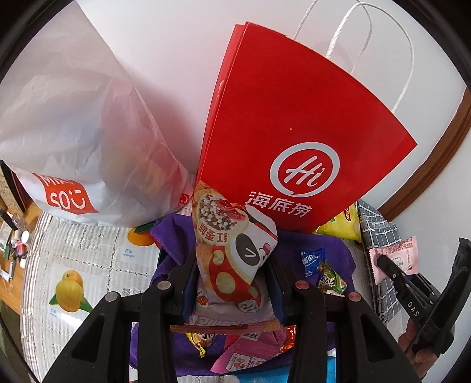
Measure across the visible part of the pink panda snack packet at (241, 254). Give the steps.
True span: about 3.5 cm
Edges: (196, 253), (268, 256)
Span in the image = sqrt((268 - 196)^2 + (256 - 253)^2) = 72 px
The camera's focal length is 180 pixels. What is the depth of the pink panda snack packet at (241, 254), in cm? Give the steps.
Distance from the camera = focal length * true span / span in the image = 180 * 3.5 / 72 = 8.8 cm
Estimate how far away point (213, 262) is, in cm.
7.8
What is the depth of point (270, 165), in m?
0.182
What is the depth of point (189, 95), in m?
0.218
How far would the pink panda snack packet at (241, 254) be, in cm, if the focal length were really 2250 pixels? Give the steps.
Distance from the camera = focal length * true span / span in the image = 2250 * 3.5 / 72 = 109.4 cm
